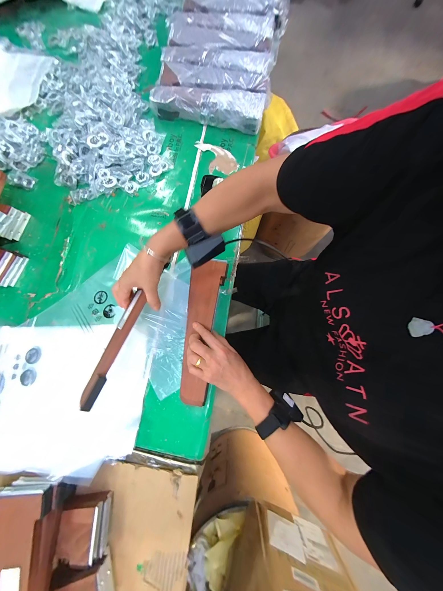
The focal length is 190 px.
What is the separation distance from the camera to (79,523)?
33.7 centimetres

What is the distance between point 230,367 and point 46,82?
0.959 m

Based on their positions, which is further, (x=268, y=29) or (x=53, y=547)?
(x=268, y=29)

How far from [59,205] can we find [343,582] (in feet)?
3.436

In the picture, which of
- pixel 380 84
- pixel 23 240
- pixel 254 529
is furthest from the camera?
pixel 380 84

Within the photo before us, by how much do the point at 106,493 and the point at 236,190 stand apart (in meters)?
0.602

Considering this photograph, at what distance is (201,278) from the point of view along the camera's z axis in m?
0.433

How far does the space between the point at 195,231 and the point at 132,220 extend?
10.66 inches

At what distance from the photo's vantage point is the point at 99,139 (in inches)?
19.81

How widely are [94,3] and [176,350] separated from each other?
3.963 ft

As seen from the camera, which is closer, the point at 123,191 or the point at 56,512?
the point at 56,512

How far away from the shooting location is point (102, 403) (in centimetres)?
41.0

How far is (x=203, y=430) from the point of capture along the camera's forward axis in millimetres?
404

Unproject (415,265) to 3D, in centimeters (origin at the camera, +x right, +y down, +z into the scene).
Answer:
(38.6, -5.9, 38.2)

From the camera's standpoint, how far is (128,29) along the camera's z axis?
57.6 centimetres

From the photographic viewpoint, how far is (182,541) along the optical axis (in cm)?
35.8

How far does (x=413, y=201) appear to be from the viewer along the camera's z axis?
309 mm

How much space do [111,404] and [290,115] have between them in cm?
118.7

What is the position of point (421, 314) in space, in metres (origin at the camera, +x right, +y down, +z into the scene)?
(0.427, 0.041, 0.409)

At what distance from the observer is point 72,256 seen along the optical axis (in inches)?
19.12

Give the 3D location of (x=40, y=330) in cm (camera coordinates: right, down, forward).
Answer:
(-42.0, 8.2, 44.4)

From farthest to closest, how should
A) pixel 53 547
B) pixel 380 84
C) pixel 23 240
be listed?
pixel 380 84
pixel 23 240
pixel 53 547

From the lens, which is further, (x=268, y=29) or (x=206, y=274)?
(x=268, y=29)
